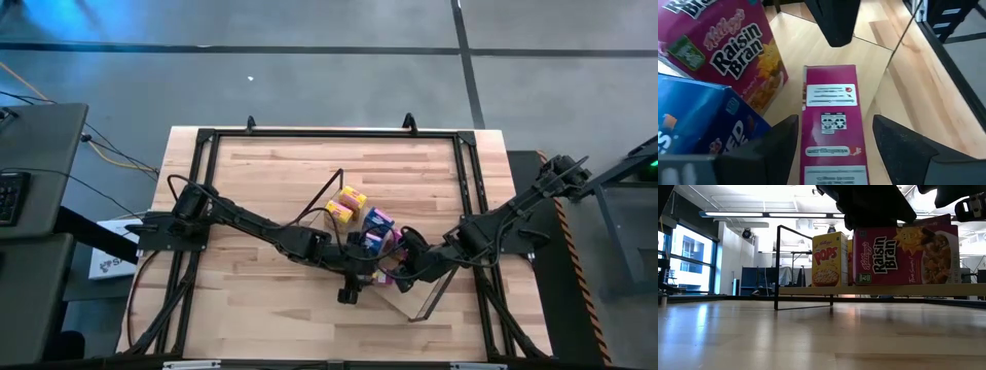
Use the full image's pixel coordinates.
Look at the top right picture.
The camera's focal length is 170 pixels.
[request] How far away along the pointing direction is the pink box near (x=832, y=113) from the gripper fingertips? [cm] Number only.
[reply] 1.2
